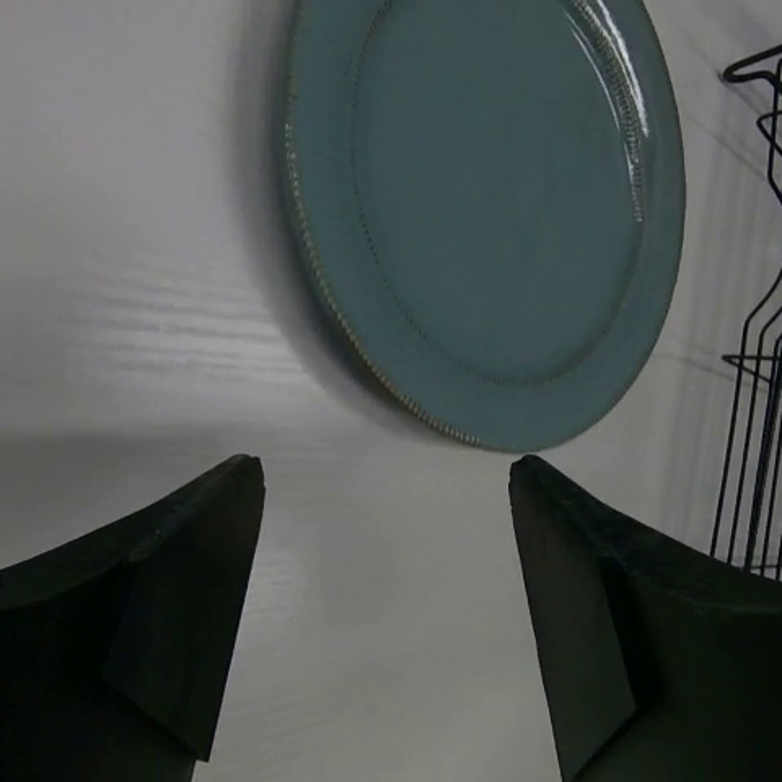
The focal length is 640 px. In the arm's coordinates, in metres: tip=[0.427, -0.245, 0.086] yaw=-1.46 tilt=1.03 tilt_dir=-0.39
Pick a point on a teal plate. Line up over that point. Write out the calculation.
Teal plate: at (481, 150)
Where the gripper would land: (253, 445)
Gap right in the image ≈ 0.092 m
Gap up in the image ≈ 0.111 m
Image right, in the arm's axes = (cos(yaw), sin(yaw)) = (cos(-1.46), sin(-1.46)) = (0.111, -0.994)
Image up, in the arm's axes = (-sin(yaw), cos(yaw)) = (0.994, 0.111)
Move = gap right × image right + gap up × image up = 0.092 × (0.111, -0.994) + 0.111 × (0.994, 0.111) = (0.121, -0.079) m
Target = tip + move = (0.427, -0.245) + (0.121, -0.079) = (0.548, -0.324) m
Distance to move = √(0.121² + (-0.079)²) = 0.145 m
Lined up before the move (within 0.02 m)? 0.145 ≥ 0.02, so no
